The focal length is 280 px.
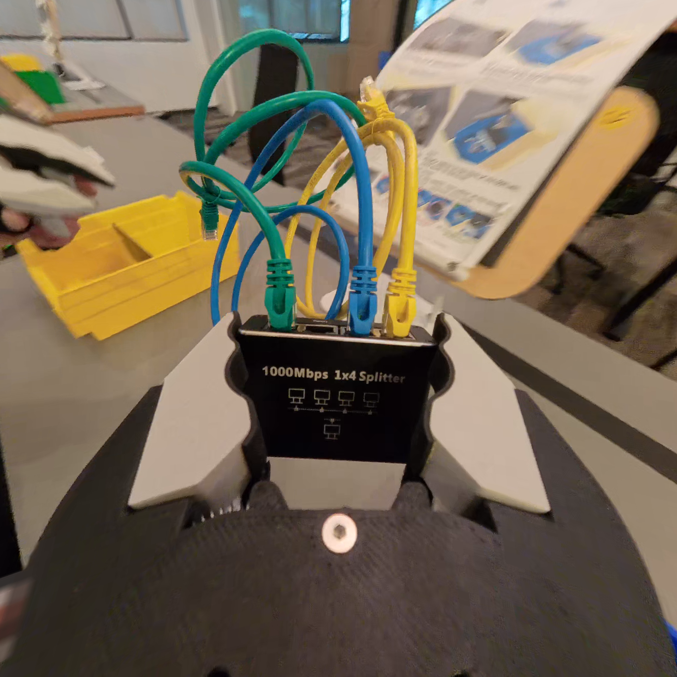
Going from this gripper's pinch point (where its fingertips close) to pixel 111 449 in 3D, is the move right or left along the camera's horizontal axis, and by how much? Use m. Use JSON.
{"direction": "left", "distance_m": 0.054}

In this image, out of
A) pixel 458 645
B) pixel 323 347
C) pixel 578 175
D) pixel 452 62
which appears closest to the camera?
pixel 458 645

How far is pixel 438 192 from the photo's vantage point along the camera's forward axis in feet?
1.160

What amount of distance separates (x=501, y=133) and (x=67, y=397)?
2.097 ft

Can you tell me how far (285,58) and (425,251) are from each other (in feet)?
3.938

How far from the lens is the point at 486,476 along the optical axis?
0.063 metres

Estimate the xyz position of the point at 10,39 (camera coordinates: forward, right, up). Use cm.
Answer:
(298.3, -344.6, 313.9)

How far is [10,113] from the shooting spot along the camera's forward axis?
23.1 centimetres

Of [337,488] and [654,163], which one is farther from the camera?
[654,163]

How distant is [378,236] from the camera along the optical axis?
1.209ft

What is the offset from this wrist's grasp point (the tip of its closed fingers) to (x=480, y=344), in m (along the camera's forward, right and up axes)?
(0.330, 0.241, -0.025)

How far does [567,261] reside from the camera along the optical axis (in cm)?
197.3

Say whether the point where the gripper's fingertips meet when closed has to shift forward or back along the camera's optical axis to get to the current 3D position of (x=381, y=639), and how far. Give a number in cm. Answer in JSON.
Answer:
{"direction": "back", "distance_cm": 11.3}

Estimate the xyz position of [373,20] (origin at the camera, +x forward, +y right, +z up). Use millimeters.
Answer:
(2835, 350, 3169)

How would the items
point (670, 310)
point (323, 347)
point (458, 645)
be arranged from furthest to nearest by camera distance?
point (670, 310)
point (323, 347)
point (458, 645)

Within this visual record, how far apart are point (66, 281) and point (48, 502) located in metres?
0.415

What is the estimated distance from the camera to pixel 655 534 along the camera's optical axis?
305 mm

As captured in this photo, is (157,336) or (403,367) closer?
(403,367)

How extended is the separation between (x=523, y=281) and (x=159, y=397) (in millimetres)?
340

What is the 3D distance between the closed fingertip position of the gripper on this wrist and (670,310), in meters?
2.489

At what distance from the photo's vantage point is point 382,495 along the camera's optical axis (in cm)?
32.1

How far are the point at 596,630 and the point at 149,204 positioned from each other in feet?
2.434

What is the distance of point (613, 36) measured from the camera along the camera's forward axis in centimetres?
30.0

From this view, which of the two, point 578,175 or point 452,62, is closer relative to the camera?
point 578,175

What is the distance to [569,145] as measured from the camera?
0.963 feet

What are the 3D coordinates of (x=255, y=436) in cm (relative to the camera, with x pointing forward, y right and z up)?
(7.2, -2.1, -2.5)

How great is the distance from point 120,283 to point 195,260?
0.116m
